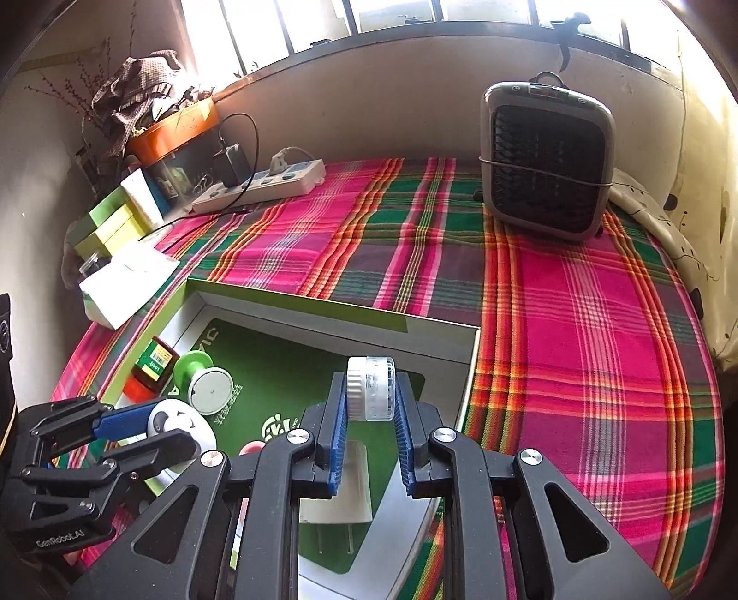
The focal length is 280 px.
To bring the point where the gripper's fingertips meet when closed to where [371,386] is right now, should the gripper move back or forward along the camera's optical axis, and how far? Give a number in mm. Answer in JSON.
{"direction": "back", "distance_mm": 23}

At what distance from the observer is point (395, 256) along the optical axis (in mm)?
232

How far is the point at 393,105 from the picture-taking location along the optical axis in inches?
14.31

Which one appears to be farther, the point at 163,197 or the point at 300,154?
the point at 163,197

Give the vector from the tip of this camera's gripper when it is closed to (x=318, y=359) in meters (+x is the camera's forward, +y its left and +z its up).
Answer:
(0.049, 0.032, 0.005)

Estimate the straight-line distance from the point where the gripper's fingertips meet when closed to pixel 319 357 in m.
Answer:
0.06

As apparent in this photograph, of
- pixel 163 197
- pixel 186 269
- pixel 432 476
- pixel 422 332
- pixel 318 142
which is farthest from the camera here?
pixel 163 197

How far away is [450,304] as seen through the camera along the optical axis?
0.19 meters

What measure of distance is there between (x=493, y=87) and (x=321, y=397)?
263mm

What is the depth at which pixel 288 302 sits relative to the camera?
176mm

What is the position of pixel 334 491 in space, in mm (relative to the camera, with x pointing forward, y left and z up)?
(66, 9, -50)

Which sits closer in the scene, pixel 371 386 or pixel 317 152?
pixel 371 386

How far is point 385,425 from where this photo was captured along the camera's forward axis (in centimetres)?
14.1

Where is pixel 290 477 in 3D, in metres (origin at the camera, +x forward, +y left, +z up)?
(0.064, 0.020, -0.044)

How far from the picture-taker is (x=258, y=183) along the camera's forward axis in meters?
0.38

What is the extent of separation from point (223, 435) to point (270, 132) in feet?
1.89

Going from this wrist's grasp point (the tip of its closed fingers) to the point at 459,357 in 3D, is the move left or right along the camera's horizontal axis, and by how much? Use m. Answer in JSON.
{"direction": "right", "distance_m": 0.049}

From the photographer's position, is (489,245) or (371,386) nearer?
(371,386)

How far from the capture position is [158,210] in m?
0.48

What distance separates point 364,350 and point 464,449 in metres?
0.11

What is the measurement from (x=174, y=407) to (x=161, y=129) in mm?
584

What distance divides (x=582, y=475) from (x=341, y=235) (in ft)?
0.89

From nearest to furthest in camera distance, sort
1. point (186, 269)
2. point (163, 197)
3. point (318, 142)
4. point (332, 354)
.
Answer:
point (332, 354) < point (186, 269) < point (318, 142) < point (163, 197)

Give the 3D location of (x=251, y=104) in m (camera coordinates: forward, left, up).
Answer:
(0.450, 0.245, 0.437)

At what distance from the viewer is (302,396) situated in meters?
0.16

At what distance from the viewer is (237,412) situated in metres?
0.16

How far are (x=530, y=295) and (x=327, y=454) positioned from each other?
172mm
